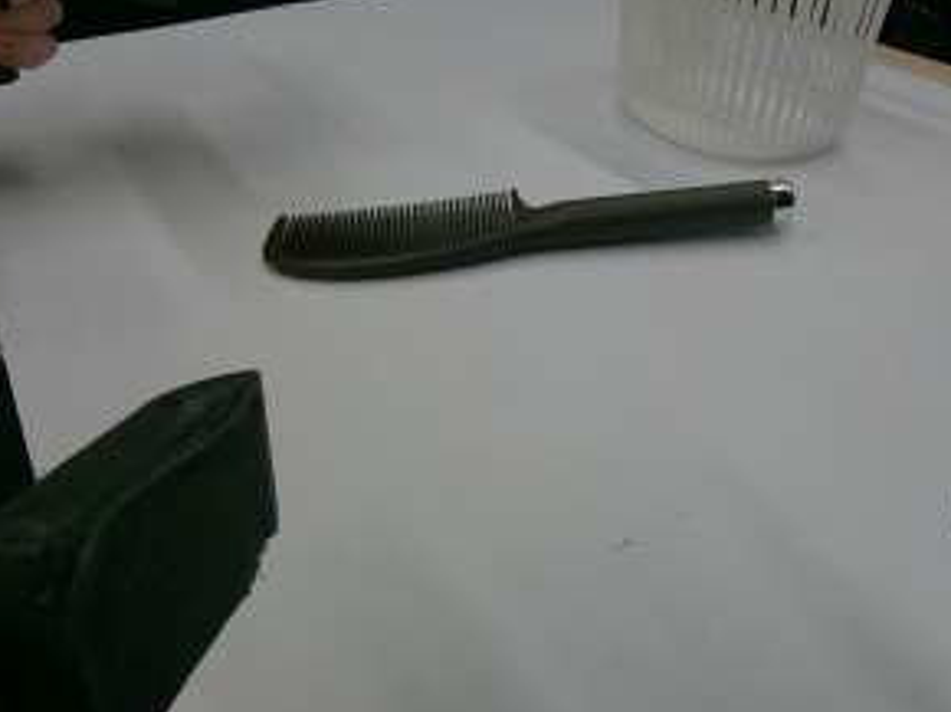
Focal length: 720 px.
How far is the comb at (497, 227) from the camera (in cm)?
29.1
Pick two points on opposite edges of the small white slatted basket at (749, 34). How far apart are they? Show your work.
Real span ≈ 12.0 cm
Opposite edges: (621, 59), (867, 59)
Apparent span = 867 - 621 = 246 px
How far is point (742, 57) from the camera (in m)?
0.317
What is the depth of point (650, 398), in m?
0.226
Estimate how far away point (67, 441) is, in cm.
21.1
